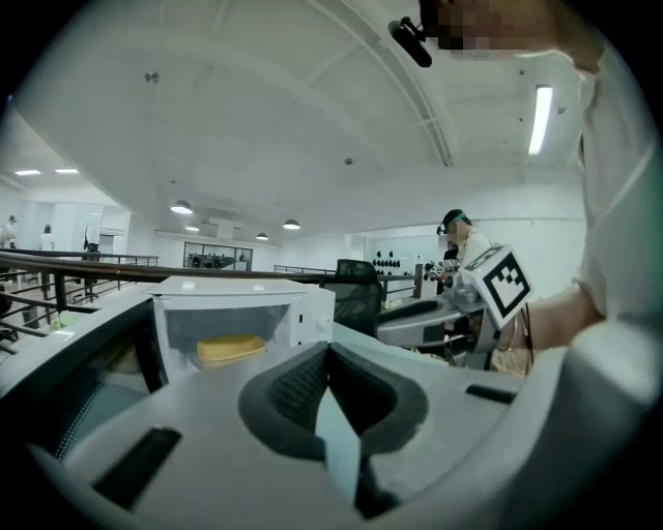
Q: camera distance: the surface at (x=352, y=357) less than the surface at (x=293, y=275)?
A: Yes
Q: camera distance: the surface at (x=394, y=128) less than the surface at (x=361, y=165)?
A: Yes
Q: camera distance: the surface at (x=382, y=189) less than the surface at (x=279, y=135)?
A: No
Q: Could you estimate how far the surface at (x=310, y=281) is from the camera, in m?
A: 1.03 metres
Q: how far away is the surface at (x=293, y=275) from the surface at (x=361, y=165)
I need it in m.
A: 3.27 metres
